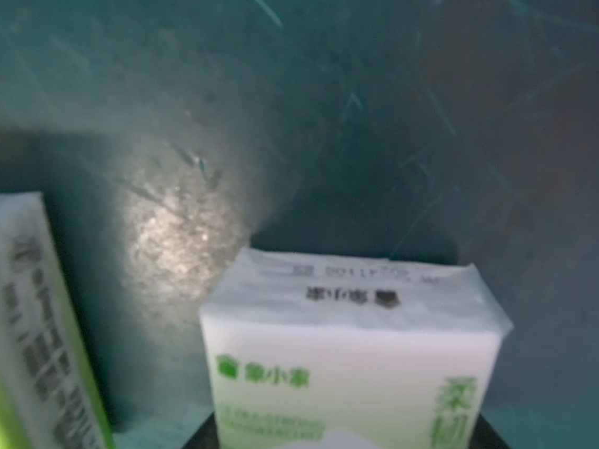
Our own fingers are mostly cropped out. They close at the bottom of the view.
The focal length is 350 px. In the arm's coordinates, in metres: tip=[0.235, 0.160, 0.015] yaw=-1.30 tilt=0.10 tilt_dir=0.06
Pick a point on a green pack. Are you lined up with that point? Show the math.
Green pack: at (349, 397)
Where the gripper would land: (351, 444)
Error right in the image: about -0.003 m
Error up in the image: about 0.033 m
Image right, in the arm's axes = (cos(yaw), sin(yaw)) = (cos(-1.30), sin(-1.30)) = (0.267, -0.964)
Image up, in the arm's axes = (-sin(yaw), cos(yaw)) = (0.964, 0.267)
Move = error right * image right + error up * image up = -0.003 * (0.267, -0.964) + 0.033 * (0.964, 0.267) = (0.031, 0.012) m
Target = tip + move = (0.235, 0.160) + (0.031, 0.012) = (0.266, 0.172) m
Length of the move = sqrt(0.031^2 + 0.012^2) = 0.033 m
Lined up (within 0.02 m)? 0.033 >= 0.02, so no
